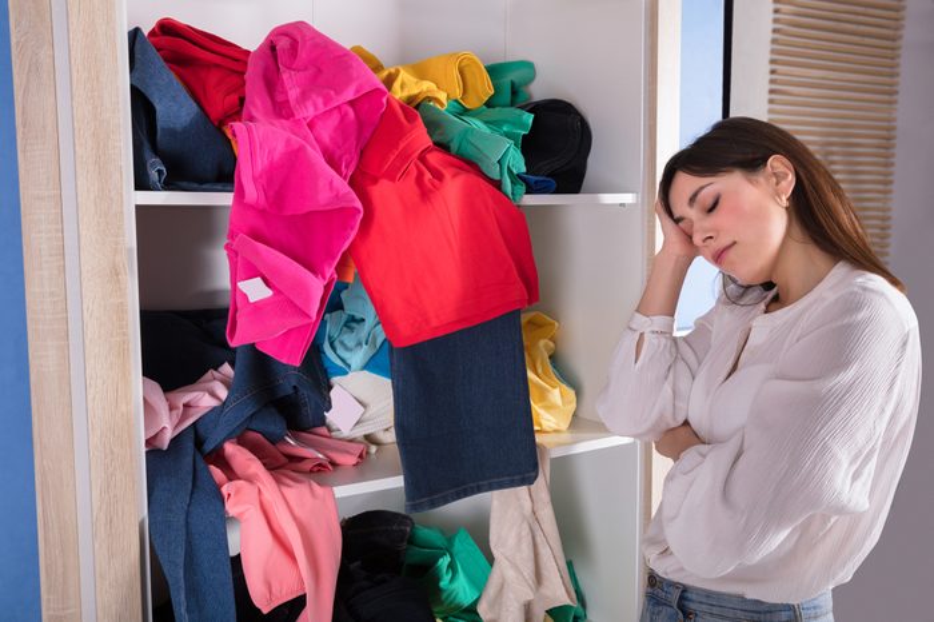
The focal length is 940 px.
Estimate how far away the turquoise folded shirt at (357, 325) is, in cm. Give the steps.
Edge pixels: (356, 277), (356, 371)
Real size ≈ 19.0 cm
Size in the image = 371 - 277 = 94 px
Depth = focal length · real size / size in the image = 940 · 19.0 / 94 = 190.0 cm
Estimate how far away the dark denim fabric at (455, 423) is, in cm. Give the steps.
Edge pixels: (454, 332), (473, 495)
Real size ≈ 31.7 cm
Size in the image = √((473 - 454)² + (495 - 332)²) = 164 px
Depth = focal length · real size / size in the image = 940 · 31.7 / 164 = 181.7 cm
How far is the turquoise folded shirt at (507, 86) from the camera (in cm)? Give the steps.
Edge pixels: (486, 70), (535, 70)
Real size ≈ 11.4 cm
Size in the image = 535 - 486 = 49 px
Depth = focal length · real size / size in the image = 940 · 11.4 / 49 = 218.7 cm
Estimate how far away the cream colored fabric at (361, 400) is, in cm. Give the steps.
Edge pixels: (361, 370), (361, 438)
Real size ≈ 13.9 cm
Size in the image = 438 - 370 = 68 px
Depth = focal length · real size / size in the image = 940 · 13.9 / 68 = 192.1 cm
